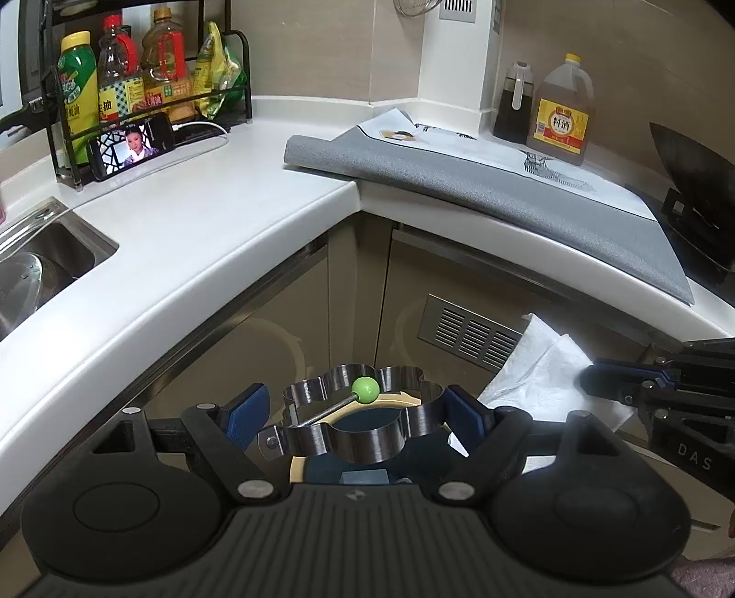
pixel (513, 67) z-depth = 56.9 centimetres
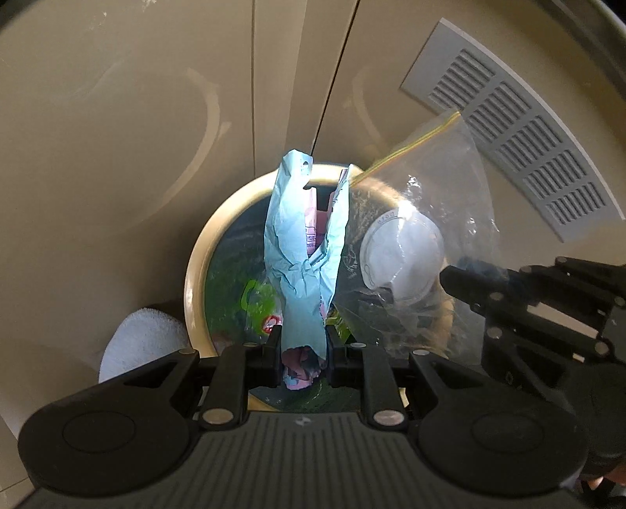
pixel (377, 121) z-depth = 26.6 centimetres
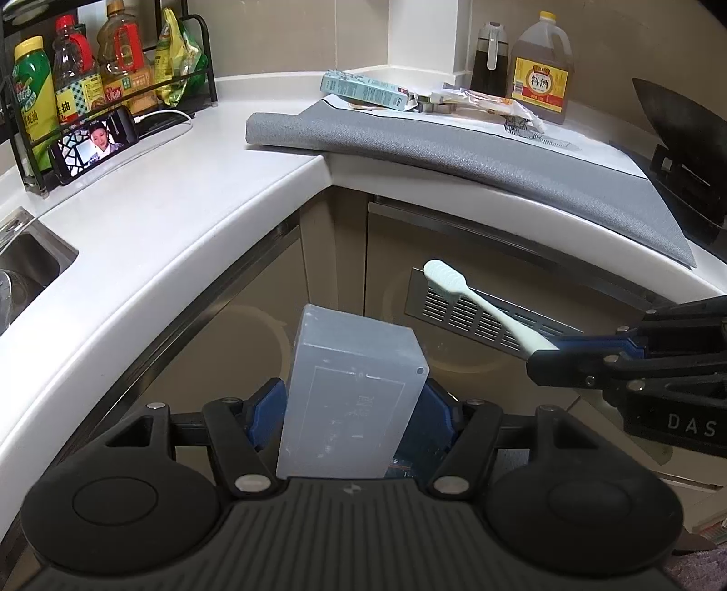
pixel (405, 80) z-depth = 61.5 centimetres
